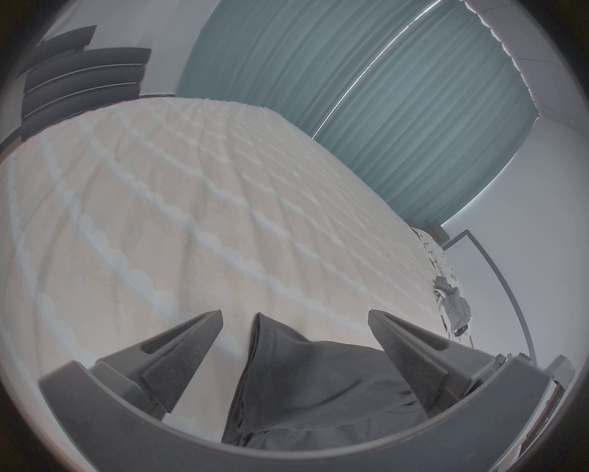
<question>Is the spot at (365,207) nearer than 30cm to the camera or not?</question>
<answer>Nope.</answer>
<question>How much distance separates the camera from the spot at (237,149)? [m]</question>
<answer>Around 0.300m.</answer>
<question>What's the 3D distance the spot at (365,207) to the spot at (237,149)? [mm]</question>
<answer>Straight line: 522mm.</answer>
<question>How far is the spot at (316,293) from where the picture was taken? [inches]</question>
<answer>I'd say 7.8in.</answer>
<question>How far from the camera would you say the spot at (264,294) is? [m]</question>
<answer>Approximately 0.156m.</answer>
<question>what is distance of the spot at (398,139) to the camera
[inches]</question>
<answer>That's 44.3in.</answer>
